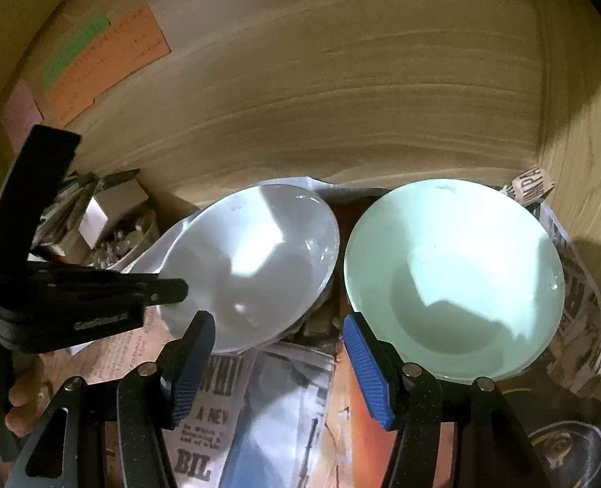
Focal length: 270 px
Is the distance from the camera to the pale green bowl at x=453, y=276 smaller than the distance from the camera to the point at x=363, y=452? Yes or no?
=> No
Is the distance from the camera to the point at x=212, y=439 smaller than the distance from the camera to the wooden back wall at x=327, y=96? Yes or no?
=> Yes
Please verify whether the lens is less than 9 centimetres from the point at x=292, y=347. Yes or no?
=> No
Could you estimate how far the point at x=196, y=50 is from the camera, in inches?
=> 6.5 inches
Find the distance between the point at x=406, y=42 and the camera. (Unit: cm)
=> 14.3 centimetres
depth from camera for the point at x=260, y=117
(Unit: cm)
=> 21.0 centimetres
